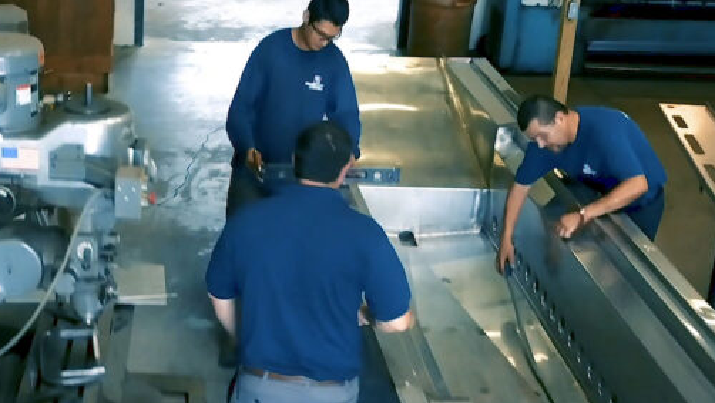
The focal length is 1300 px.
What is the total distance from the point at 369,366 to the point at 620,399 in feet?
2.15

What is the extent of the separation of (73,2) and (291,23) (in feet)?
9.27

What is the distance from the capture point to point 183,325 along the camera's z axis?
4765 mm

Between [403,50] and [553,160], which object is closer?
[553,160]

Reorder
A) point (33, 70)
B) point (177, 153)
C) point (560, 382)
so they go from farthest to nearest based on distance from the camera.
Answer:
point (177, 153)
point (560, 382)
point (33, 70)

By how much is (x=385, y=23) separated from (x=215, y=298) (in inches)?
276

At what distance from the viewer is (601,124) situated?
4052 mm

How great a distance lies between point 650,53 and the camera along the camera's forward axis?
29.9 ft

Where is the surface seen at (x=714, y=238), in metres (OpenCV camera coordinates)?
(1.60, 0.17, 6.03)

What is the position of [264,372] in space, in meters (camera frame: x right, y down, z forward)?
(-0.21, 0.38, 2.89)

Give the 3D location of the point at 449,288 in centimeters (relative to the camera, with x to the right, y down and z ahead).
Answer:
(30, 28, 424)

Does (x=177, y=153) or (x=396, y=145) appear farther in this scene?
(x=177, y=153)

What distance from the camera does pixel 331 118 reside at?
4.36 metres

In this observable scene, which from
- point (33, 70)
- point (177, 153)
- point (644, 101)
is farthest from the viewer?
point (644, 101)

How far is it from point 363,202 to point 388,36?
5504 millimetres

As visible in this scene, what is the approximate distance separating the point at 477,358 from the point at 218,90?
4.26 metres

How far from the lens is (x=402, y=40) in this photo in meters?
9.13

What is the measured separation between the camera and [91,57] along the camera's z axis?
7040 mm

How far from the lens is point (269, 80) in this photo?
14.3ft

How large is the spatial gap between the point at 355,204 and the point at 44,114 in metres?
1.54

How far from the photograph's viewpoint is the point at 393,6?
10311 millimetres

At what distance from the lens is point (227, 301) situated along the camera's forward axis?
9.63 feet

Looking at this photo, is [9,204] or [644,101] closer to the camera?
[9,204]
